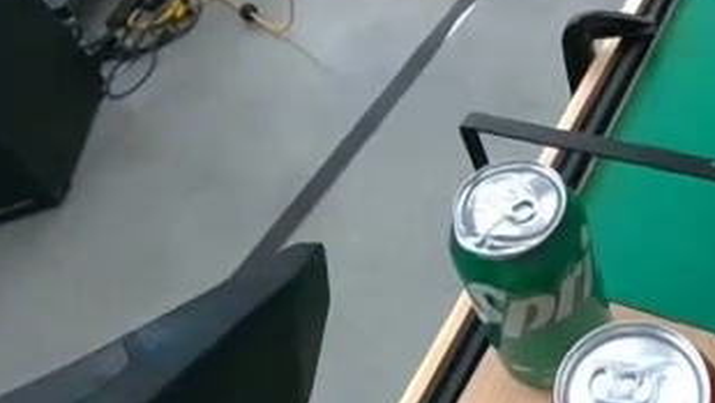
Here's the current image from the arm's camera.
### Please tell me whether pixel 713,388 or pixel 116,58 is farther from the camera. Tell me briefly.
The more distant is pixel 116,58.

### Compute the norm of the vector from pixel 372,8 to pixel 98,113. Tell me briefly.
roughly 0.94 metres

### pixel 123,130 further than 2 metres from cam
yes

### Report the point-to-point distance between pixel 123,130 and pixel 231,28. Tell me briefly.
0.50 metres

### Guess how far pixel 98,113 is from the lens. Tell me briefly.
Roughly 2.57 metres from the viewpoint.

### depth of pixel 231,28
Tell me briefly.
2.64 metres or so.

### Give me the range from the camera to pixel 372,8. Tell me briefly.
I'd estimate 2.40 metres.

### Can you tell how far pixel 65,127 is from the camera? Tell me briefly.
Pixel 65,127 sits about 2.40 metres away.

